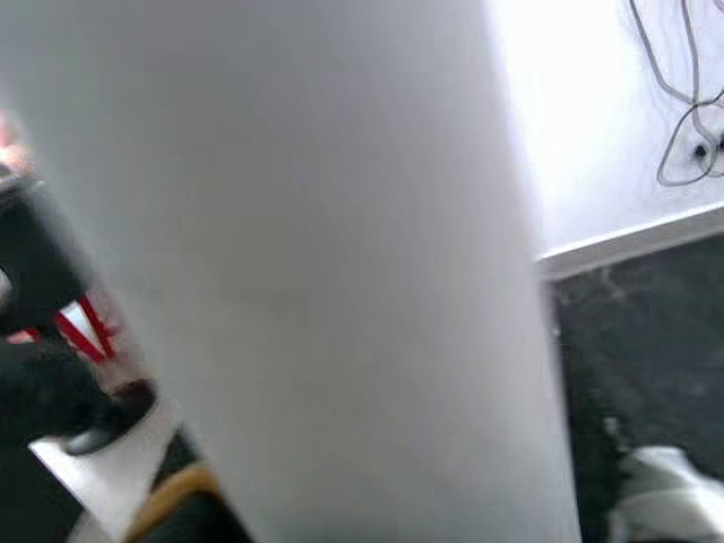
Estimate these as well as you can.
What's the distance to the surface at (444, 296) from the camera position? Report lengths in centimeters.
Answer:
Looks like 5 centimeters.
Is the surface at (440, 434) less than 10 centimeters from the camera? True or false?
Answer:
True
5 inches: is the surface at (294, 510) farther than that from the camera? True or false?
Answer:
False
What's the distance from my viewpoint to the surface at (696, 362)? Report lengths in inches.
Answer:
That's 38 inches.
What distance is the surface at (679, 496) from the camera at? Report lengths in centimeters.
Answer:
Roughly 7 centimeters.
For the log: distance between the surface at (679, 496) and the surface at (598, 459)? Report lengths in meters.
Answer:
Close to 0.01 meters.
